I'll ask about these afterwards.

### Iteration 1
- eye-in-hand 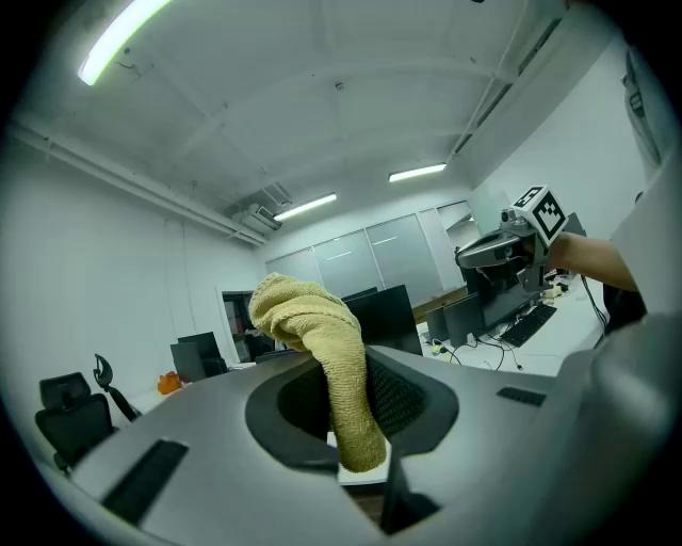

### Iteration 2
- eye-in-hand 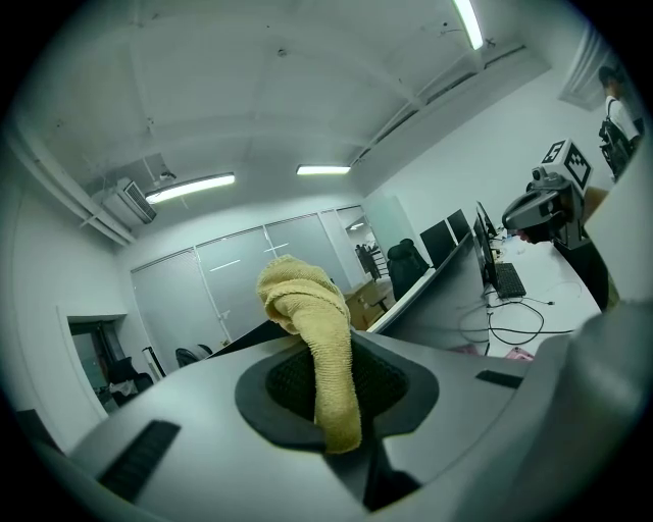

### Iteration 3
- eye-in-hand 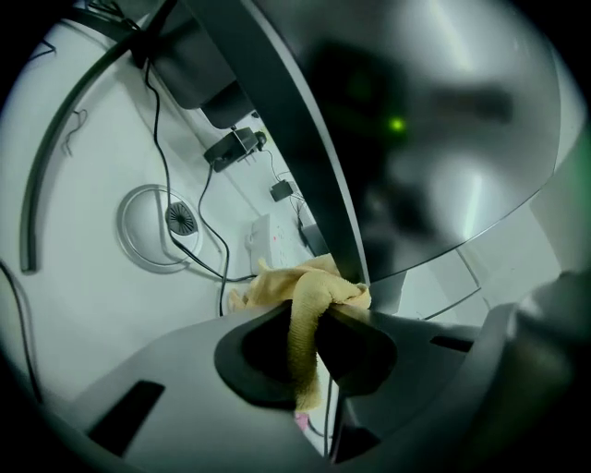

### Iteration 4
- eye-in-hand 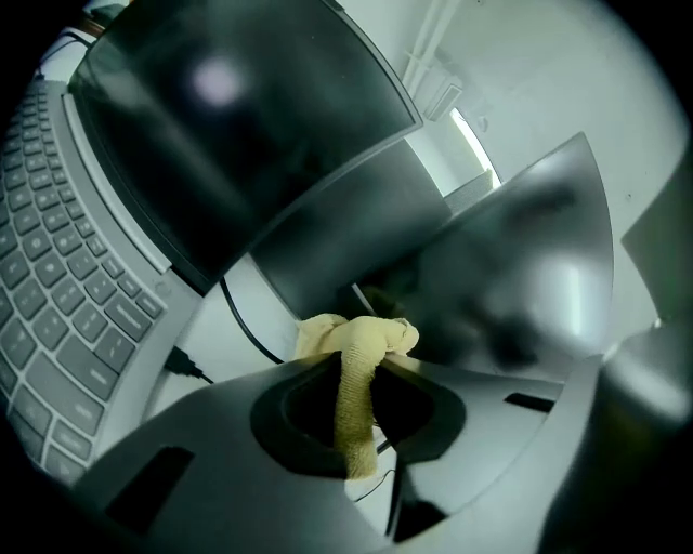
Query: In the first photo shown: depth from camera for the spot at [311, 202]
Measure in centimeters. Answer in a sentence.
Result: Measured from the camera, the spot at [311, 202] is 259 centimetres away.
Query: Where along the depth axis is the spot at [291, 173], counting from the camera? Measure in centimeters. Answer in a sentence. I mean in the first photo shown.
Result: In camera coordinates, the spot at [291, 173] has a depth of 252 centimetres.
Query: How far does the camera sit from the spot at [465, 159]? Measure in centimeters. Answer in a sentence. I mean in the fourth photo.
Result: Seen from the camera, the spot at [465, 159] lies at a depth of 197 centimetres.
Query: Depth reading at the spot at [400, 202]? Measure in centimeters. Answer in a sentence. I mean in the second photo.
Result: The spot at [400, 202] appears at a camera distance of 329 centimetres.
